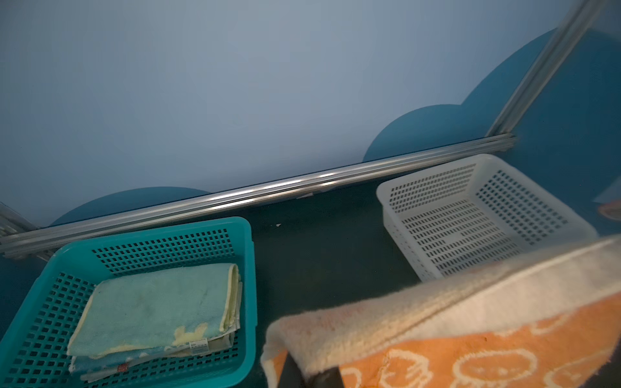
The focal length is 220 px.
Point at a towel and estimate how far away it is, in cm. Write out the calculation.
Pixel: (169, 307)
Endpoints: (147, 273), (157, 347)
Apparent size = √((157 − 147)² + (347 − 273)²) = 75 px
True size ≈ 12.6 cm
Depth = focal length × true size ÷ apparent size = 220 × 12.6 ÷ 75 = 37.0 cm
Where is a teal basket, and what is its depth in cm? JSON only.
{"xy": [87, 262], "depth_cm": 40.4}
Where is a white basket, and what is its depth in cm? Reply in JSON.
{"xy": [469, 213], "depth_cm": 56.0}
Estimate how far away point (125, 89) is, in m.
0.333
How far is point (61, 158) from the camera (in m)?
0.379
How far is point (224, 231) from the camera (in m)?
0.437
